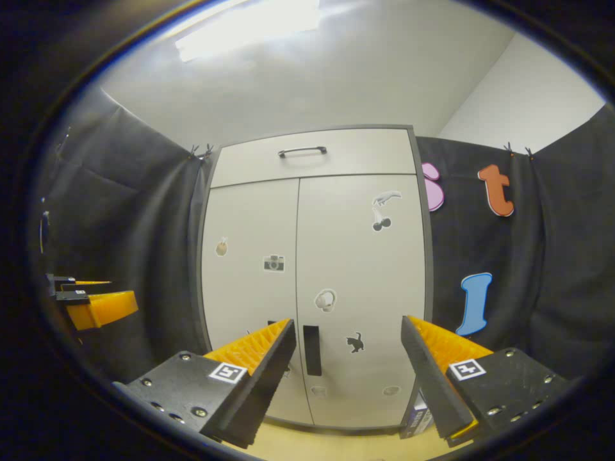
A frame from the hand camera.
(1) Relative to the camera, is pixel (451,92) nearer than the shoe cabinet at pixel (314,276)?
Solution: Nope
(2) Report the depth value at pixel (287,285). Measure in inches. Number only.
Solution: 15.8
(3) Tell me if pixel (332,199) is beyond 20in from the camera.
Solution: Nope
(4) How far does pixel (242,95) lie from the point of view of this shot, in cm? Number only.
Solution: 168.0
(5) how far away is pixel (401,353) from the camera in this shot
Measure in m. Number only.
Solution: 0.315
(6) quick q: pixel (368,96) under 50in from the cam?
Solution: Nope
